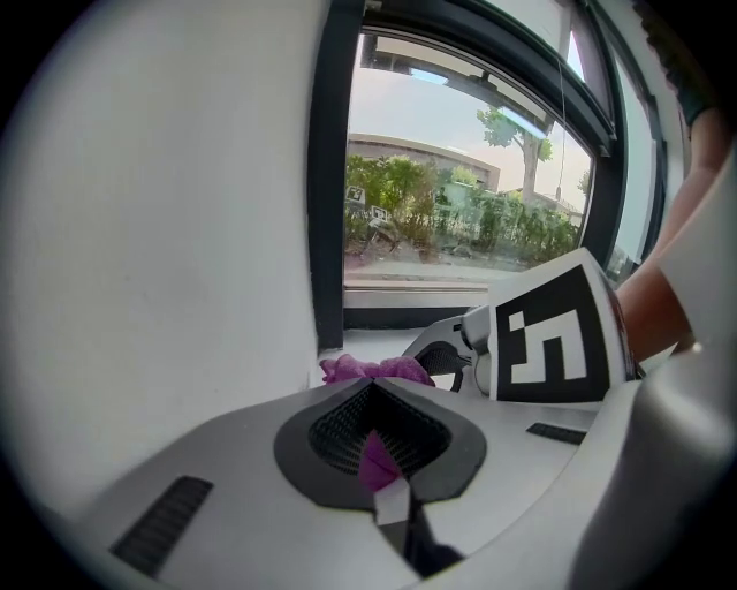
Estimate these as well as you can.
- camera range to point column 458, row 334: 137 mm
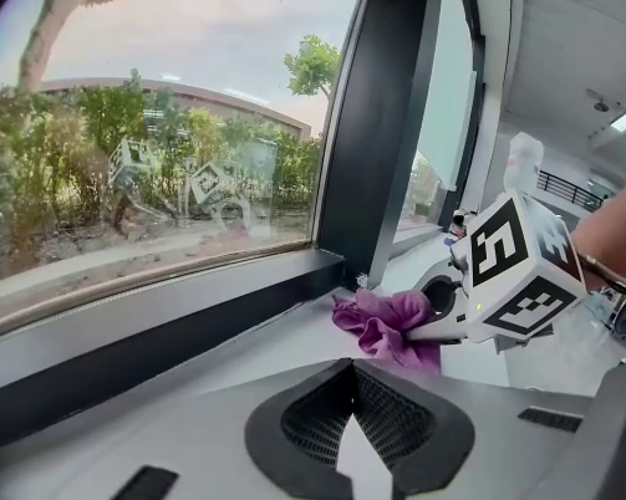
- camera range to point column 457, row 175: 1343 mm
